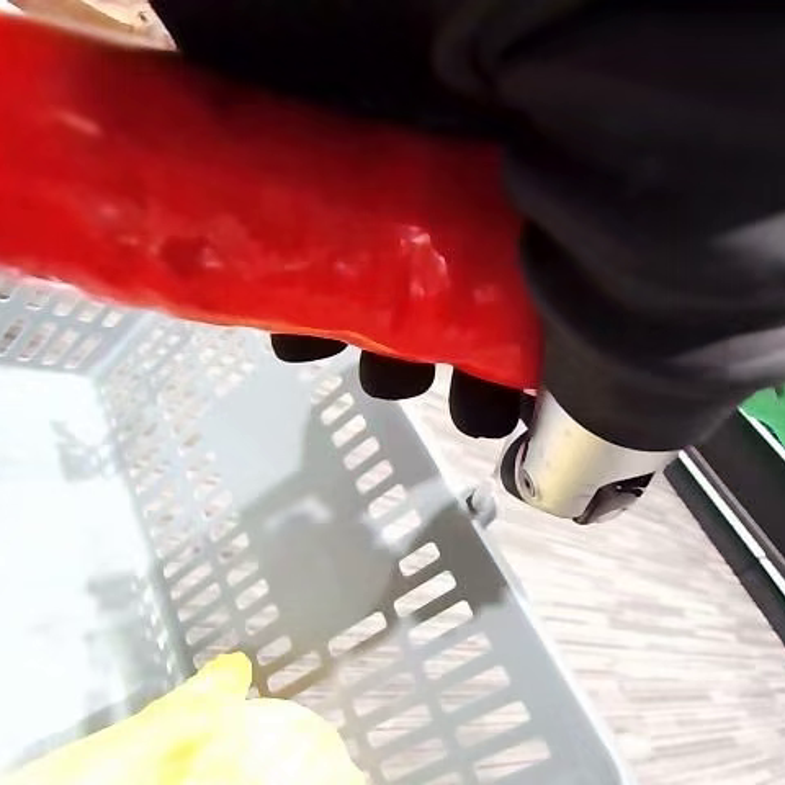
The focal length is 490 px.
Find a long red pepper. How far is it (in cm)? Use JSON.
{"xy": [112, 170], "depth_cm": 7.9}
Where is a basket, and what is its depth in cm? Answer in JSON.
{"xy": [152, 497], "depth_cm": 30.5}
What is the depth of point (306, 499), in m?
0.253
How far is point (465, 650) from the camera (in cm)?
19.8
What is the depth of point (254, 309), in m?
0.088
